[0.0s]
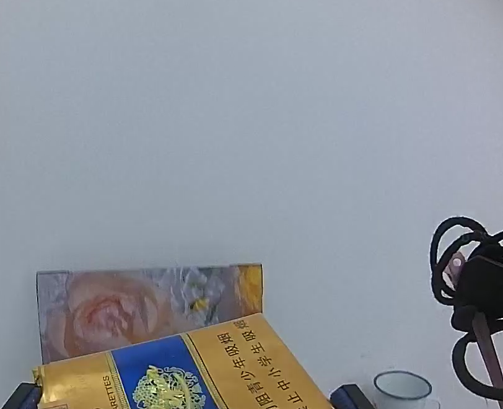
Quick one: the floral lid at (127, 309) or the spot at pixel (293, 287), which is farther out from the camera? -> the spot at pixel (293, 287)
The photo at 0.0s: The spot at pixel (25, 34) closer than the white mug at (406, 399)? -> yes
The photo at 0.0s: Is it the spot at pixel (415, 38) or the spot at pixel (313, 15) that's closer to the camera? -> the spot at pixel (313, 15)
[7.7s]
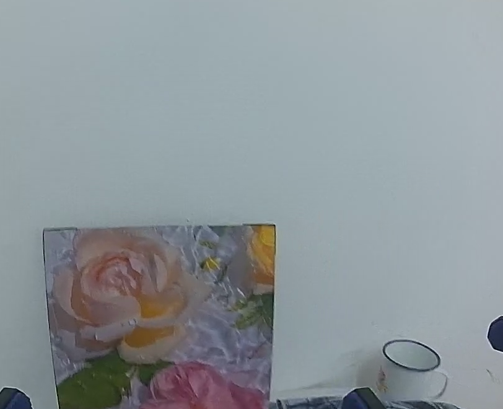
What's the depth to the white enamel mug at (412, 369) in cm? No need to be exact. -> about 51 centimeters
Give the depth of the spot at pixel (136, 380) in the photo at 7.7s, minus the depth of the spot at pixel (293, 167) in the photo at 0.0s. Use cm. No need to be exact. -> -13 centimeters
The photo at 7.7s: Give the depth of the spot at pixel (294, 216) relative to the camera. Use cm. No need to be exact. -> about 54 centimeters
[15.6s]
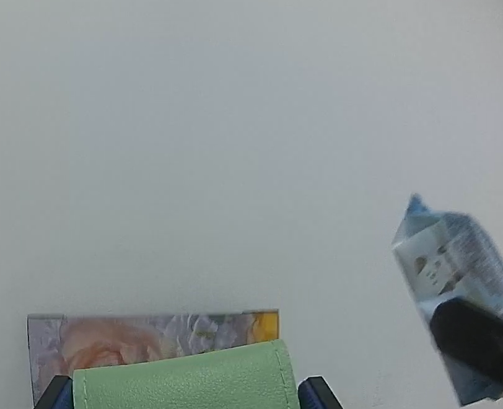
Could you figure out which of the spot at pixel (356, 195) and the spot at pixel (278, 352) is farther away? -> the spot at pixel (356, 195)
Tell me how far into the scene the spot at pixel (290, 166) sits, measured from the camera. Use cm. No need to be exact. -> about 49 centimeters
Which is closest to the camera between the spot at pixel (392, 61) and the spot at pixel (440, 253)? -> the spot at pixel (440, 253)
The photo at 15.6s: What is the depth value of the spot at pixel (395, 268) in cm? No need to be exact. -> about 56 centimeters
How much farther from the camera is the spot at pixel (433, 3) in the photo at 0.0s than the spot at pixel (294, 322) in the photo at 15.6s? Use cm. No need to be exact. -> 24 centimeters
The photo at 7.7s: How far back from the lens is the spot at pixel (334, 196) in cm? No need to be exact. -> about 56 centimeters
